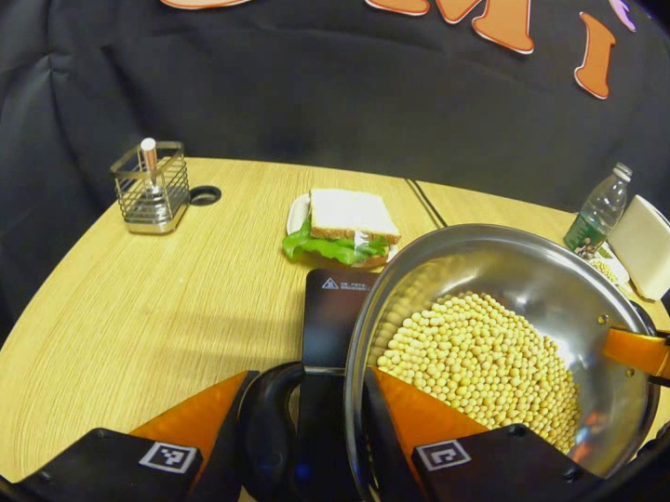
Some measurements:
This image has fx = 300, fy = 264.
<question>Where along the depth axis is the spot at (226, 257), counting from the camera, in cm? Roughly is fine. Answer in a sentence.</question>
<answer>The spot at (226, 257) sits about 33 cm away.</answer>
<question>At what distance from the camera does the spot at (46, 208) appear, in cm? Roughly is fine. Answer in a sentence.</question>
<answer>Its depth is about 45 cm.</answer>
<question>is the camera less than 20 cm away from the spot at (272, 445)
Reply YES or NO.</question>
<answer>YES.</answer>
<question>Is it the spot at (202, 81) or the spot at (376, 342) that's closer to the camera? Answer in a sentence.</question>
<answer>The spot at (376, 342) is the nearer one.</answer>
